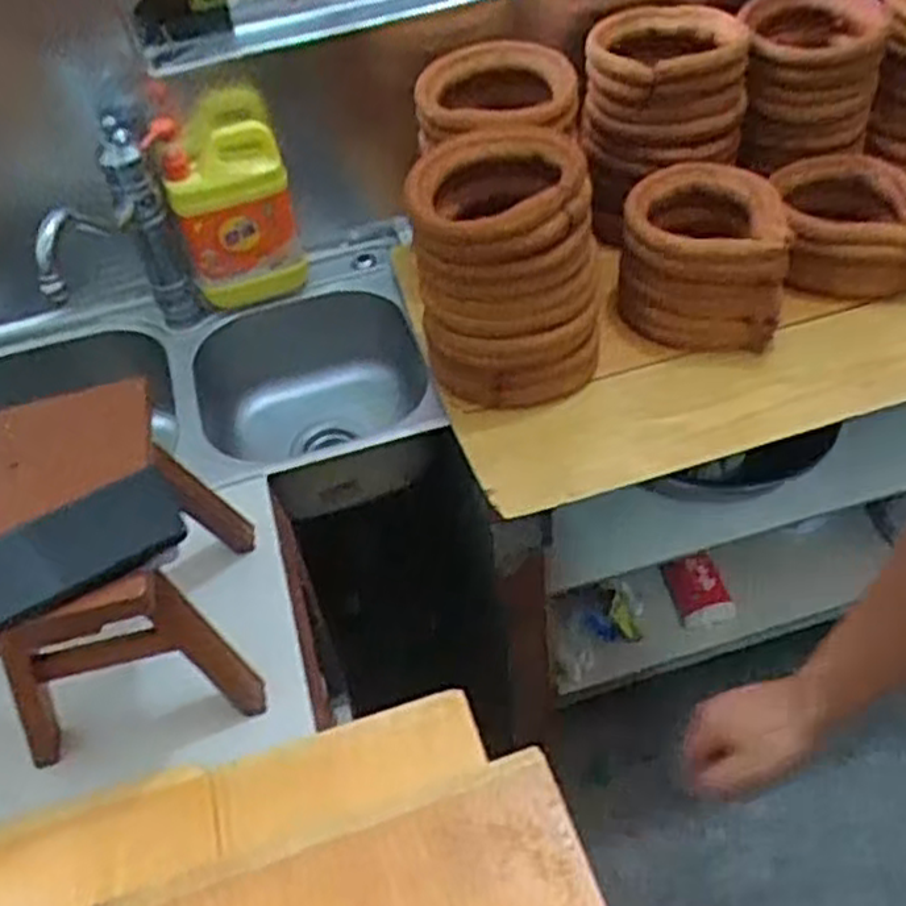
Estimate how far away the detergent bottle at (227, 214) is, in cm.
120.0
